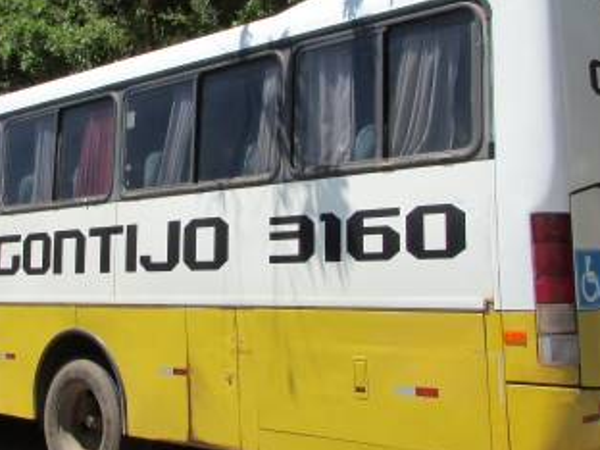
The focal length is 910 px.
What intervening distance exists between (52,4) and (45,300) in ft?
30.6

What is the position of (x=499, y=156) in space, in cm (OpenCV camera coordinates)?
(95, -33, 438)

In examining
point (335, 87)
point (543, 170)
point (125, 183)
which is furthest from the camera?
point (125, 183)

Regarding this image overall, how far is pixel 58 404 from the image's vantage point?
678cm

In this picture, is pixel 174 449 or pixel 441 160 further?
pixel 174 449

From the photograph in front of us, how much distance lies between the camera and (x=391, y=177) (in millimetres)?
4793

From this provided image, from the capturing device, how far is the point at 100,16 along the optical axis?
44.6 feet

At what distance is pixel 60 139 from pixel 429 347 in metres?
3.67

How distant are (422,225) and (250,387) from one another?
1530mm

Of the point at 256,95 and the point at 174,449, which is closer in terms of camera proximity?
the point at 256,95

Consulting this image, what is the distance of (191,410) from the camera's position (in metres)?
5.77

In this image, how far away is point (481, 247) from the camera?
4.41 metres

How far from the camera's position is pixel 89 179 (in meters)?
6.67

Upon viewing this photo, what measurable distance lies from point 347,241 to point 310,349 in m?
0.65

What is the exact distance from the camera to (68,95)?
272 inches

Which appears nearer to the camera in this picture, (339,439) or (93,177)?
(339,439)

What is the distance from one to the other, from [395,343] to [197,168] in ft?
6.23

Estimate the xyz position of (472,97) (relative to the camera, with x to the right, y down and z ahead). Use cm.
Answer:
(85, -64, 453)

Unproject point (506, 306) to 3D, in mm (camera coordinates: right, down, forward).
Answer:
(961, 378, 4299)

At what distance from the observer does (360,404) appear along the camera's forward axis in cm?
484

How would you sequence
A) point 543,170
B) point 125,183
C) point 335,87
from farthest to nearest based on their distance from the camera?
point 125,183, point 335,87, point 543,170

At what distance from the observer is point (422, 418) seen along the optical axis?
4.59m

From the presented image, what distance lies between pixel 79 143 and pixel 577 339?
4.06m
